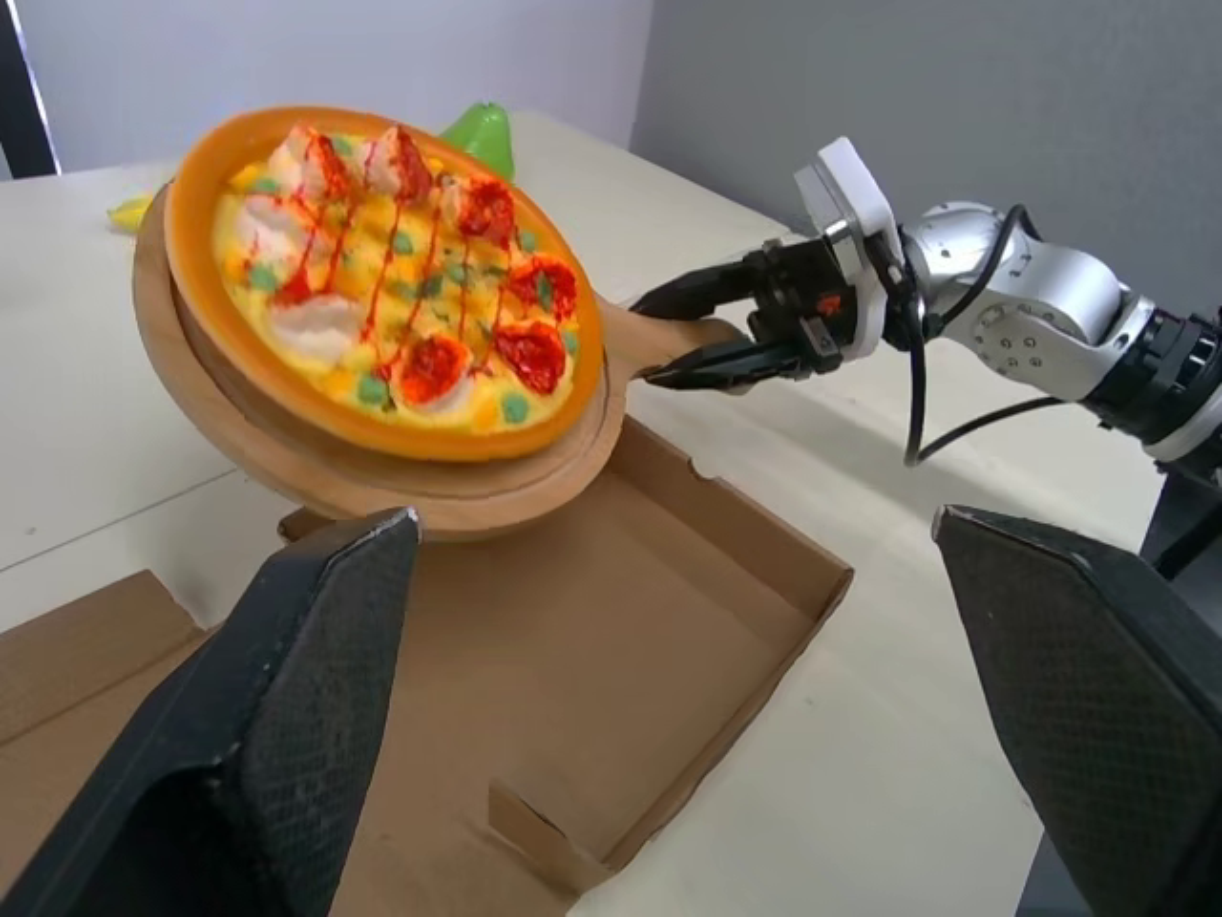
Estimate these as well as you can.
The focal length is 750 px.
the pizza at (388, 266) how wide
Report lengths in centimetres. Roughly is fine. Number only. 14
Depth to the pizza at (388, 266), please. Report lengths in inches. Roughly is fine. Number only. 11
